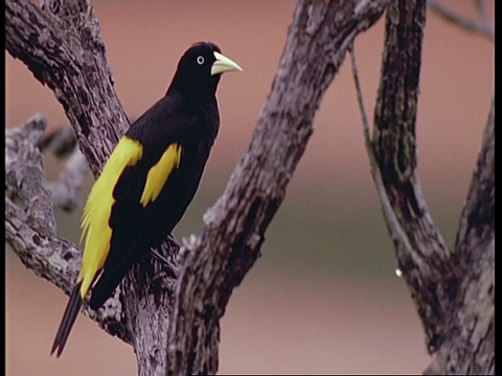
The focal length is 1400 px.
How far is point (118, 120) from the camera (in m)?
1.064
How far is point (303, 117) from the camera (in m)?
0.857
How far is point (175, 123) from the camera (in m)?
1.021
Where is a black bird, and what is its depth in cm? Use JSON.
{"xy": [149, 180], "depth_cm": 100.1}
